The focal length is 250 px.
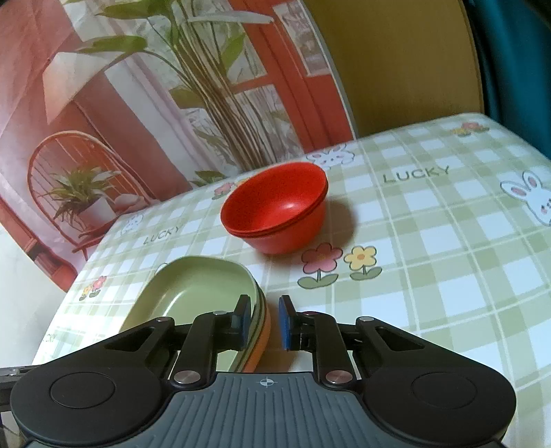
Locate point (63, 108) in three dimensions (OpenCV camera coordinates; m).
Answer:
(-0.489, -0.285, 0.403)

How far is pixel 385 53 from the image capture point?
1.210 feet

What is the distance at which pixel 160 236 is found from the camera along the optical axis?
42.8cm

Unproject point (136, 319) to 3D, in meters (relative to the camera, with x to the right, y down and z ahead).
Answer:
(-0.120, 0.082, 0.189)

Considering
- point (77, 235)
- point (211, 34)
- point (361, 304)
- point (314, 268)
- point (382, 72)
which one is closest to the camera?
point (361, 304)

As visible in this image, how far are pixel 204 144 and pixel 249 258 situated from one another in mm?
333

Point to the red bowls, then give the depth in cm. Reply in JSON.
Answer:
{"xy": [276, 210], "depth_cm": 31.7}

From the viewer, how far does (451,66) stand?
0.336 m

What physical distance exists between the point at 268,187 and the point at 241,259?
0.093 metres

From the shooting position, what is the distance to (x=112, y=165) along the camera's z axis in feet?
1.783

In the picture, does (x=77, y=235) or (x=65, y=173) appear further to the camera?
(x=77, y=235)

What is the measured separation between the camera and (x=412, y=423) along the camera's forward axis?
3.4 centimetres

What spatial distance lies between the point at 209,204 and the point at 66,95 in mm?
445

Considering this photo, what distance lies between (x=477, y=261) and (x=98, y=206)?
83.5 centimetres

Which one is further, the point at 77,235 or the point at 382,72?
the point at 77,235

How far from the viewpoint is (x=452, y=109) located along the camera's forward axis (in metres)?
0.394

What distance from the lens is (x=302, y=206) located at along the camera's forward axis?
0.305 m

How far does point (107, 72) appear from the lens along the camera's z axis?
0.377 metres
